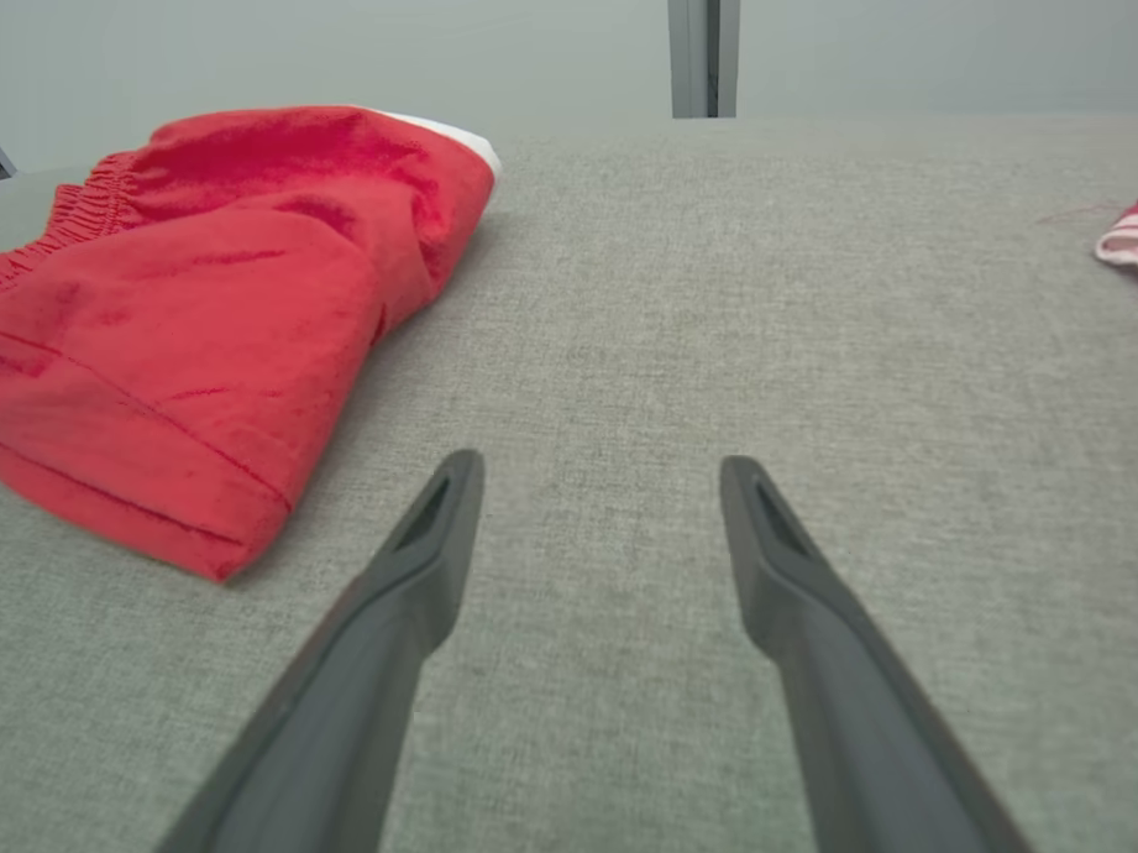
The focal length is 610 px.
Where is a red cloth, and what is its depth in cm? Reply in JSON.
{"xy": [125, 360], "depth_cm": 14.5}
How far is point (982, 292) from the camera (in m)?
0.182
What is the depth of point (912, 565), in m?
0.125
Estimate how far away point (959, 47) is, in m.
0.518
